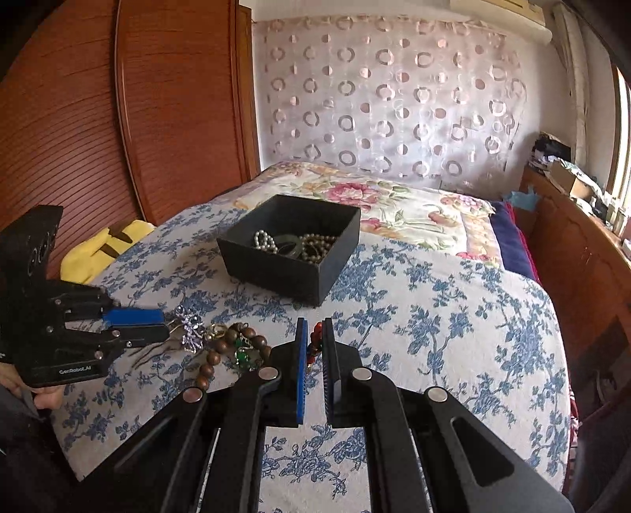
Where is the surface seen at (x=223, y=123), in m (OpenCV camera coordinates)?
(-0.484, -0.760, 1.072)

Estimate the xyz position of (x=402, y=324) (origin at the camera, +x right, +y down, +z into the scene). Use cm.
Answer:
(8.6, 5.7, 22.3)

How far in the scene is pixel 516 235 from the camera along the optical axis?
33.11 inches

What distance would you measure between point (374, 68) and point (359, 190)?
47.99 inches

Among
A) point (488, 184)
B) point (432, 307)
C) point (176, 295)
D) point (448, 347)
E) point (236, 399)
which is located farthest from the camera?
point (488, 184)

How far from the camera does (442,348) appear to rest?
19.7cm

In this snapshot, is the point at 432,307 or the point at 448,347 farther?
the point at 432,307

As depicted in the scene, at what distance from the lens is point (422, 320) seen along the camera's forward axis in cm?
22.5

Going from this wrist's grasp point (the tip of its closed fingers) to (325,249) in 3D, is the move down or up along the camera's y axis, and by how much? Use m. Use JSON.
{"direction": "up", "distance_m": 0.057}

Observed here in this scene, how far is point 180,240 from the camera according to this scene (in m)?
0.366

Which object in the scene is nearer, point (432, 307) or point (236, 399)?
point (236, 399)

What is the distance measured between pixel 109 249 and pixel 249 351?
24.57 inches

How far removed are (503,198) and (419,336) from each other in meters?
1.887

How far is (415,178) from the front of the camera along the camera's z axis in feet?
6.116

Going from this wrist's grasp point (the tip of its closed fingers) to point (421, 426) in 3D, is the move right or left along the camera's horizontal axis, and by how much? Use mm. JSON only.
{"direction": "right", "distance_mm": 34}

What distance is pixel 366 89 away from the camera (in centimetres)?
155.3

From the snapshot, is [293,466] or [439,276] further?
[439,276]

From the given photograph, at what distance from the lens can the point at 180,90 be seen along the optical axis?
2.429 feet

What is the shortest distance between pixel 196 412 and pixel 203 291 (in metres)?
0.234

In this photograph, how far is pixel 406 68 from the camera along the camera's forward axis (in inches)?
51.83

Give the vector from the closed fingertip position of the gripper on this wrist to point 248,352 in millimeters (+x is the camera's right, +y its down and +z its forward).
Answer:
(-59, 40, 70)

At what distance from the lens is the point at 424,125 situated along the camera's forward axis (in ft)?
5.140

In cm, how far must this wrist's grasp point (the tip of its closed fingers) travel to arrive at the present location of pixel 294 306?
12.2

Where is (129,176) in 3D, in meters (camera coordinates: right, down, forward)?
(-0.725, -0.350, 0.700)

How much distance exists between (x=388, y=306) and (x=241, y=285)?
166 mm

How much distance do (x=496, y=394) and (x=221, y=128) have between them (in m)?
1.416

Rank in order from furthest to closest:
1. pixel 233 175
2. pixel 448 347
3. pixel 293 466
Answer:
pixel 233 175 > pixel 448 347 > pixel 293 466
